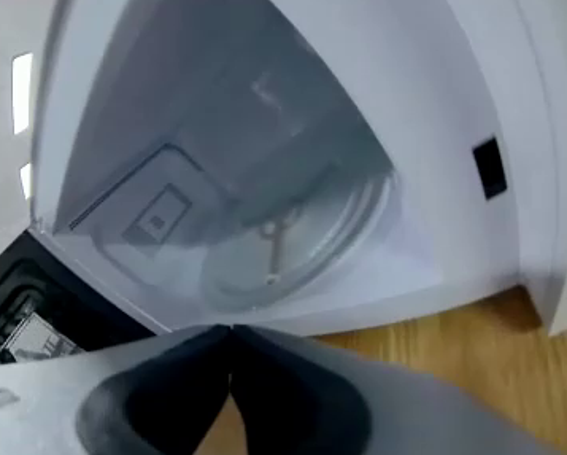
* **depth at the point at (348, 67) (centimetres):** 6
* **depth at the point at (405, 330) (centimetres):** 16
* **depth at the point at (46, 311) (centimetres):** 18
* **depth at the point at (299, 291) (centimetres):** 18
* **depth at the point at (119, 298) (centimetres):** 23
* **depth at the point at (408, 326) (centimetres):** 16
